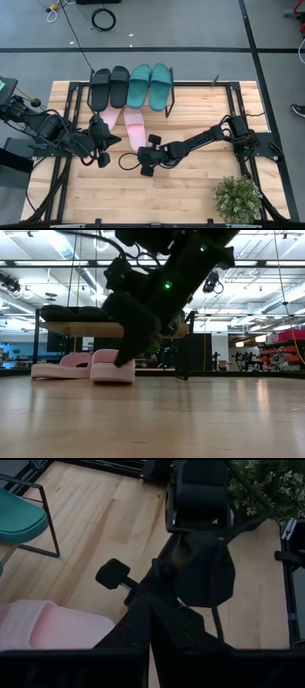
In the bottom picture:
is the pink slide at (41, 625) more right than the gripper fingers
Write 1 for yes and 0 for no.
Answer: 0
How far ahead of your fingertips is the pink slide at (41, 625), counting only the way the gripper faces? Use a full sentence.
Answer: In the gripper's forward direction, the gap from the tips to the pink slide at (41, 625) measures 25.9 centimeters.
